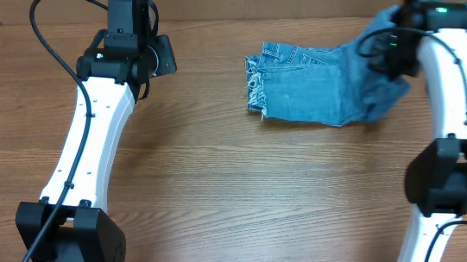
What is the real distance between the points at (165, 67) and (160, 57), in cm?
2.0
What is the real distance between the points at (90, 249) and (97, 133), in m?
0.137
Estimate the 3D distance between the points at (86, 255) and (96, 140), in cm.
13.3
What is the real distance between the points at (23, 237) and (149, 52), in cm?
35.1
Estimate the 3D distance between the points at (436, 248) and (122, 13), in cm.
58.6
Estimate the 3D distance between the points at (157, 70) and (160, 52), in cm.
3.2
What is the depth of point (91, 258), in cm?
44.8
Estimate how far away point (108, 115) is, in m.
0.490
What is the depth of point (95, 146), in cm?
46.8
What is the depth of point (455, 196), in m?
0.554
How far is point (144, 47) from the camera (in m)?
0.648
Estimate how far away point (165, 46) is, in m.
0.693
